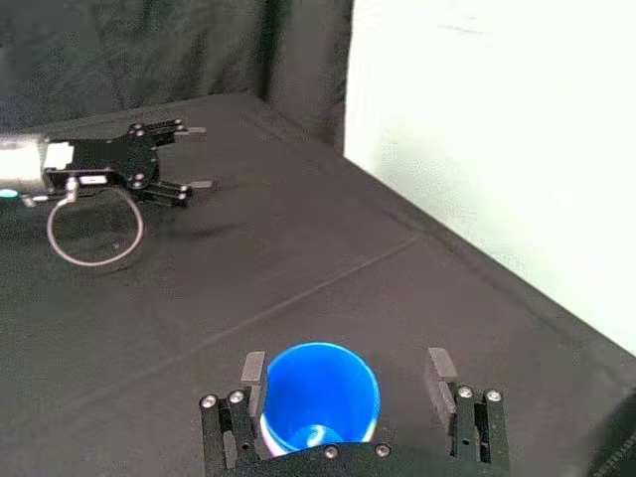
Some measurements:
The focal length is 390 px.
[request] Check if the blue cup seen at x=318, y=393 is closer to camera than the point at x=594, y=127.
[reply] yep
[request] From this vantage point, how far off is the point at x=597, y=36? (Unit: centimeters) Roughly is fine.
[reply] ~51 cm
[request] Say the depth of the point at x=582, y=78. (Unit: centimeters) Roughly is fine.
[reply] ~54 cm
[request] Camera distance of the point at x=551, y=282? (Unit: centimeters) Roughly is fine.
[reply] ~68 cm
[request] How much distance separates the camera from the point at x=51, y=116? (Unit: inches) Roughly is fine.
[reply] ~27 in
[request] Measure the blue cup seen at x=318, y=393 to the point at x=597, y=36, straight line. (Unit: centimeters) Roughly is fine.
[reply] ~57 cm
